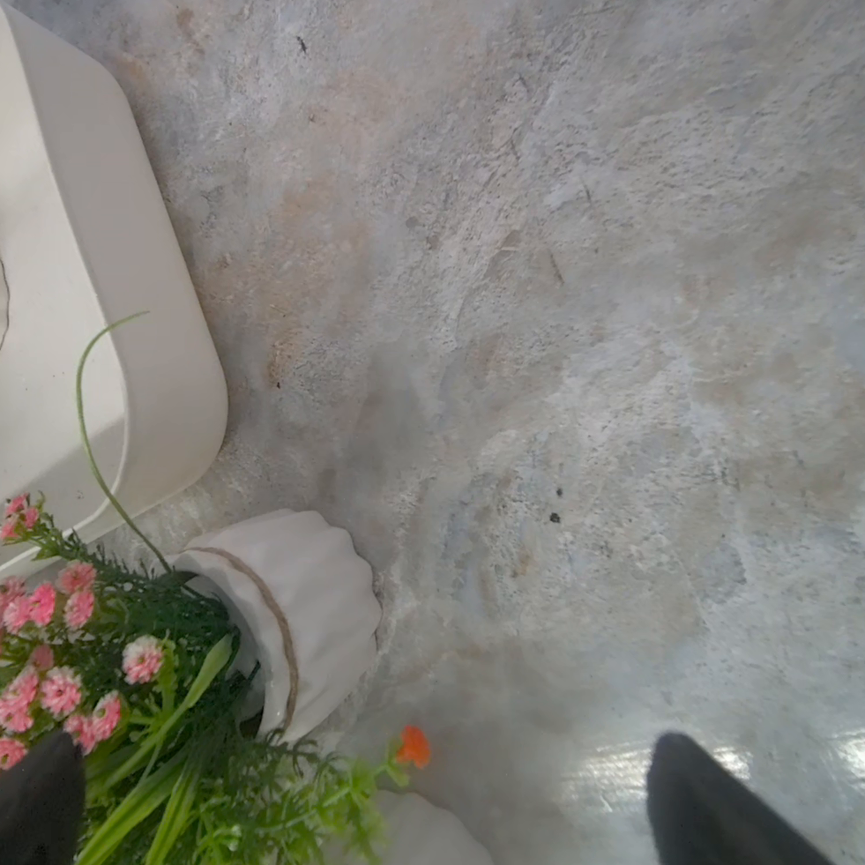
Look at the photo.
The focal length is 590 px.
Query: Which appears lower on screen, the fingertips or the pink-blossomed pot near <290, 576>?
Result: In the photo, the fingertips appear lower than the pink-blossomed pot near <290, 576>.
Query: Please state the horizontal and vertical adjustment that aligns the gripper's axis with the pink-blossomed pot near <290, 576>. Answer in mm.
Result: It's 38 mm to the left and 79 mm down.
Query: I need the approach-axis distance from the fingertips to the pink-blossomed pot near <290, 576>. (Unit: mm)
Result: 138 mm along the approach axis.
